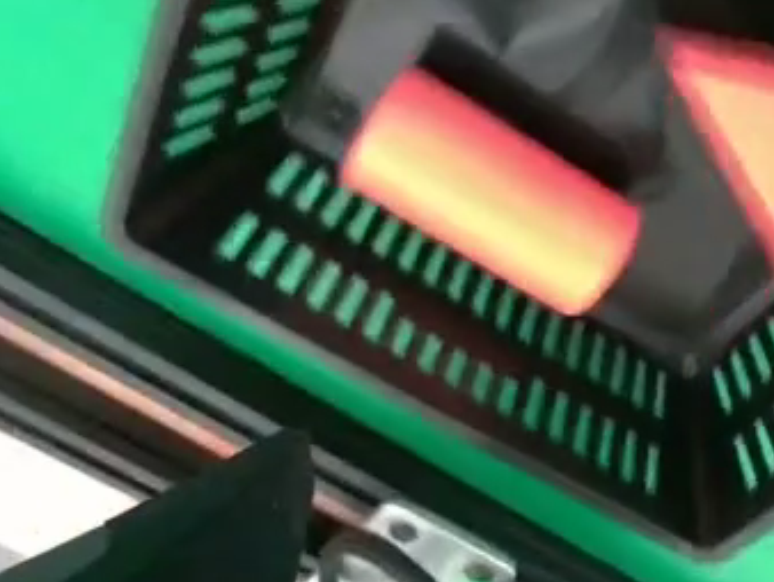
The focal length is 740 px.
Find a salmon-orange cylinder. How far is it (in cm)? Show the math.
Position in the image: (440, 163)
Endpoints: (367, 117), (619, 272)
Size in pixels = sqrt((619 - 367)^2 + (272 - 117)^2) = 296 px
Actual size: about 6.2 cm
Distance from the camera = focal length * actual size / size in pixels = 740 * 6.2 / 296 = 15.5 cm
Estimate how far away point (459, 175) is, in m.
0.154
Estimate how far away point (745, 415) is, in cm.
17.7
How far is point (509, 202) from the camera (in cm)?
15.5
